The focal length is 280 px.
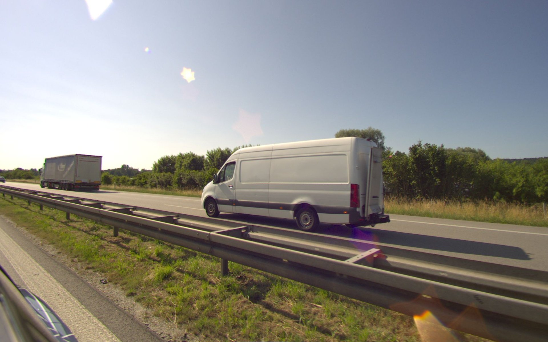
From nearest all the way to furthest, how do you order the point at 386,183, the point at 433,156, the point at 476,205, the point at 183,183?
1. the point at 476,205
2. the point at 433,156
3. the point at 386,183
4. the point at 183,183

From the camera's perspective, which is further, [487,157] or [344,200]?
[344,200]

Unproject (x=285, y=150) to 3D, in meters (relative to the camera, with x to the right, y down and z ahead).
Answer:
(0.48, -0.57, 8.70)

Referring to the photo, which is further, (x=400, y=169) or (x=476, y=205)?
(x=400, y=169)

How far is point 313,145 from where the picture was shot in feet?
26.5

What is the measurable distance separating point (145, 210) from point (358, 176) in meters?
10.1

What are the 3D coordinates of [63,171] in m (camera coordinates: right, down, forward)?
(-24.07, 0.17, 33.26)

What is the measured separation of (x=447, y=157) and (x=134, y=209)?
12541 millimetres

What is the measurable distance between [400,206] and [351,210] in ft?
3.80

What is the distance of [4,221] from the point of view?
9386 millimetres

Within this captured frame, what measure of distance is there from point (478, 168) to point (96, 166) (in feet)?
109

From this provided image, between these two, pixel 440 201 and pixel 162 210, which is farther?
pixel 162 210

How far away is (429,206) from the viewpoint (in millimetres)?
5940

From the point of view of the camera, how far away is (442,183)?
5.84 m

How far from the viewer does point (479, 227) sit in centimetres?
561

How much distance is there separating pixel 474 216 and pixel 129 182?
61.2m

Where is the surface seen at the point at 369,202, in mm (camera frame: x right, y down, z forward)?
(2359, 751, 6742)

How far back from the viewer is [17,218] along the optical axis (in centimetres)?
962

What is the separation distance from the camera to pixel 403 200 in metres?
6.29

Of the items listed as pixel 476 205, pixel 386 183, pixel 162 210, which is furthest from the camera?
pixel 162 210

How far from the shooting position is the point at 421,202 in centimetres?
602

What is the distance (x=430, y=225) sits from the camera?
593cm

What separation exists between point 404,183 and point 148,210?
1114 cm
